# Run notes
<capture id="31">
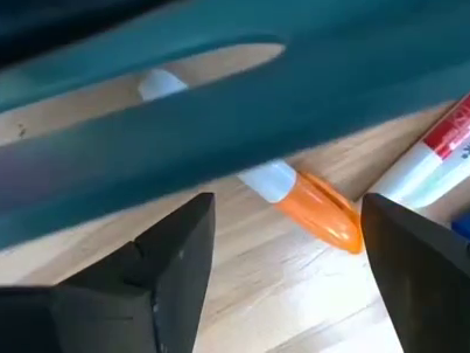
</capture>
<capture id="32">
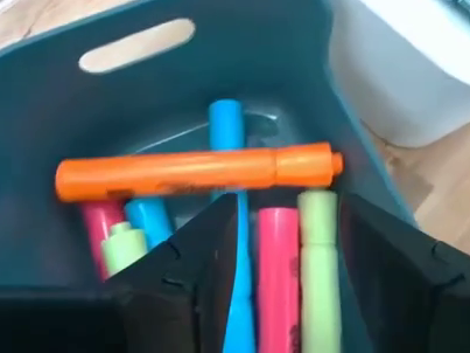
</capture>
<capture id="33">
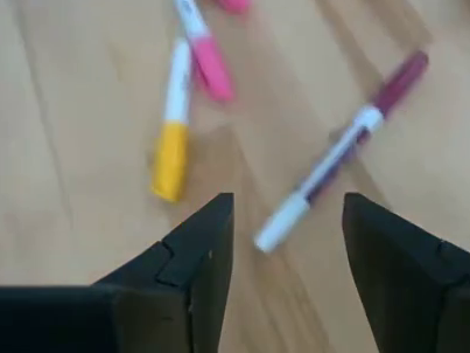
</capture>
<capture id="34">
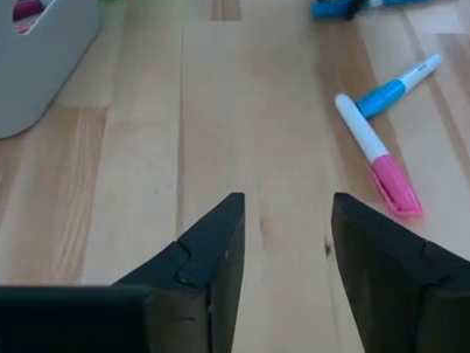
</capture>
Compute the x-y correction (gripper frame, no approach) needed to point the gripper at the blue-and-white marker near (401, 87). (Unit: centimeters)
8.3 cm right, then 0.9 cm up
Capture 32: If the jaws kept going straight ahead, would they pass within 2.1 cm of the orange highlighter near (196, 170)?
Nope
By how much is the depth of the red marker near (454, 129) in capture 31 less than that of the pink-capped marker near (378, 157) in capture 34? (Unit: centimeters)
9.6 cm
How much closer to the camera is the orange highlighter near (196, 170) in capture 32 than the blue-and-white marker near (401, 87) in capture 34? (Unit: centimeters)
8.8 cm
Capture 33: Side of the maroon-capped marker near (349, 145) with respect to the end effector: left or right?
Right
